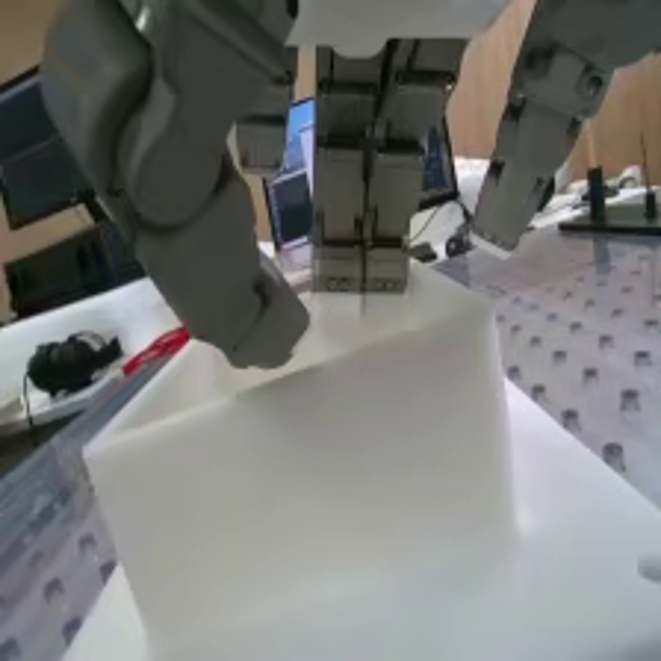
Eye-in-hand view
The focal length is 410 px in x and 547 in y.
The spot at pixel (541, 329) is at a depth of 0.243 metres.
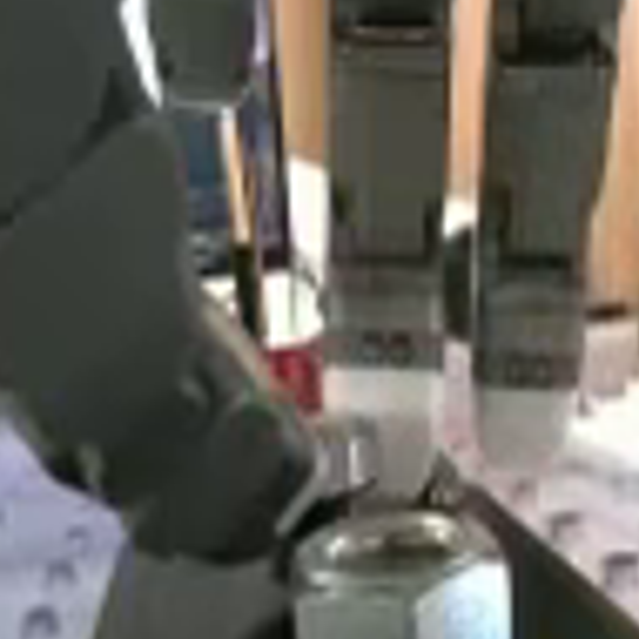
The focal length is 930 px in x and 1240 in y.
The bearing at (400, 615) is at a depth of 0.072 metres.
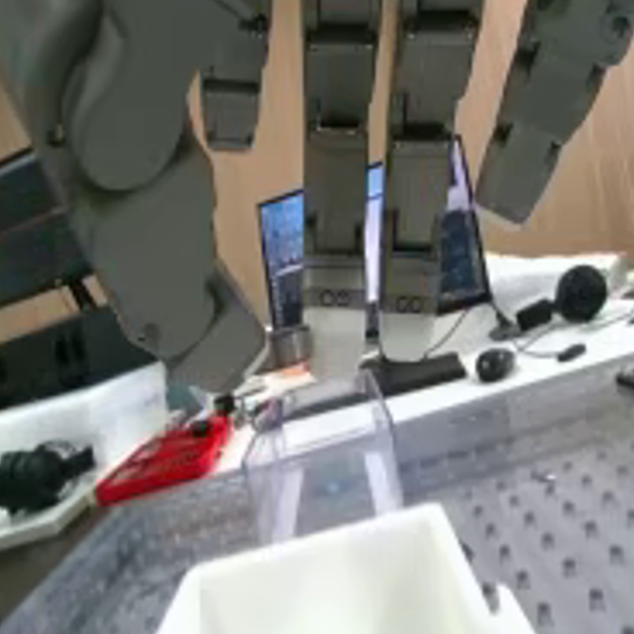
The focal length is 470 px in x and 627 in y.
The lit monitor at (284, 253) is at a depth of 1.201 metres.
